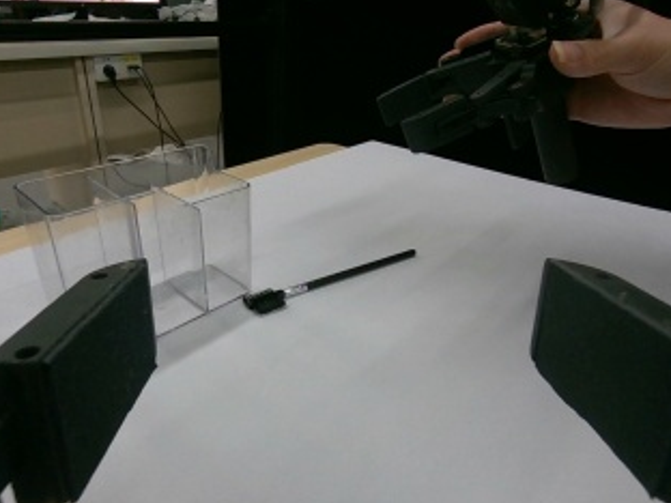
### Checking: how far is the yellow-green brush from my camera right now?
Not in the image

